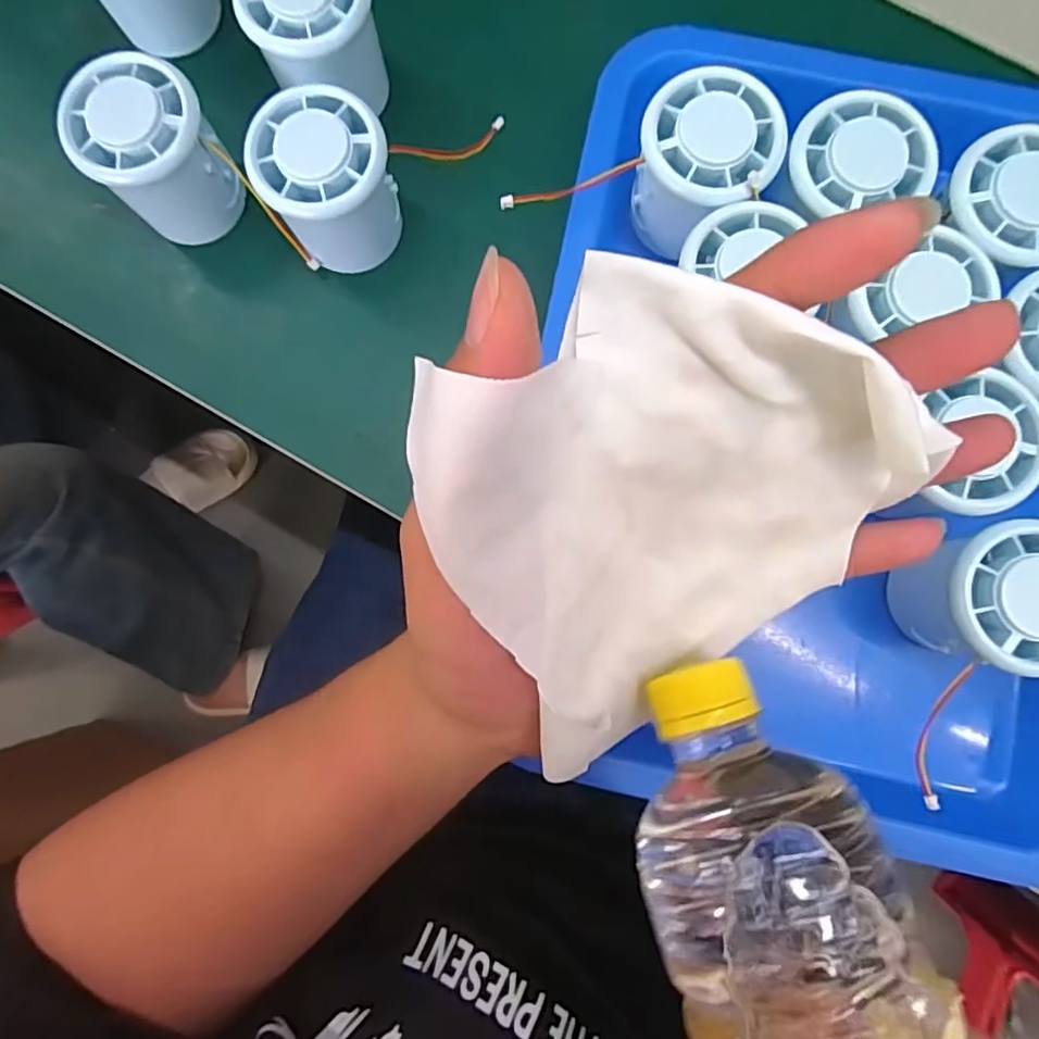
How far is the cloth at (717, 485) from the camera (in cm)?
16.4
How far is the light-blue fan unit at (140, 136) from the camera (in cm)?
28.9
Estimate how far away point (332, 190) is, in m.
0.26
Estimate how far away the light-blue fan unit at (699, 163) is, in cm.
27.4
